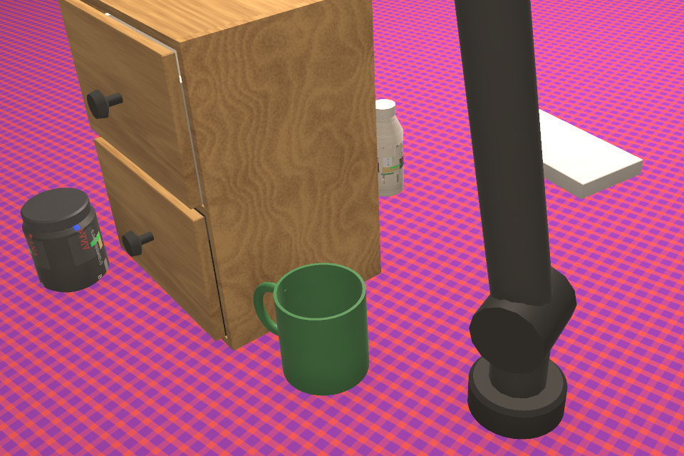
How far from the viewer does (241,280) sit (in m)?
0.77

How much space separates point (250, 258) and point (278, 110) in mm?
148

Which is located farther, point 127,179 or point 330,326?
point 127,179

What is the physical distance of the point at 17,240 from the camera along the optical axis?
999mm

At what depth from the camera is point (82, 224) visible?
87.0 centimetres

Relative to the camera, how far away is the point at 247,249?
0.76 meters

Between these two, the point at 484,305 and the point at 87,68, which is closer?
the point at 484,305

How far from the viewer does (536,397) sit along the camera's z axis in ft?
2.24

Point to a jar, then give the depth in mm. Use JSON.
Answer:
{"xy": [64, 239], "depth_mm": 859}

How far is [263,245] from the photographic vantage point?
771 mm

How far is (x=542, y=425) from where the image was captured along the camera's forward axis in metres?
0.68

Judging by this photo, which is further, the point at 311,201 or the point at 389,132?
the point at 389,132

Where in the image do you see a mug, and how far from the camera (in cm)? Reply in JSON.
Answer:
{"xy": [320, 342], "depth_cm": 71.0}

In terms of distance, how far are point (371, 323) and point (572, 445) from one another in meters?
0.24

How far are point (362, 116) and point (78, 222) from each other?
0.34 metres

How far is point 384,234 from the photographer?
96.7 cm

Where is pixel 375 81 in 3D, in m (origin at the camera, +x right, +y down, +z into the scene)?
(0.058, -0.250, 1.353)

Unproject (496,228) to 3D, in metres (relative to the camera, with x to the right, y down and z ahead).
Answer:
(0.118, 0.000, 0.604)

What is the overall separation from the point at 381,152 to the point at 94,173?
0.42m
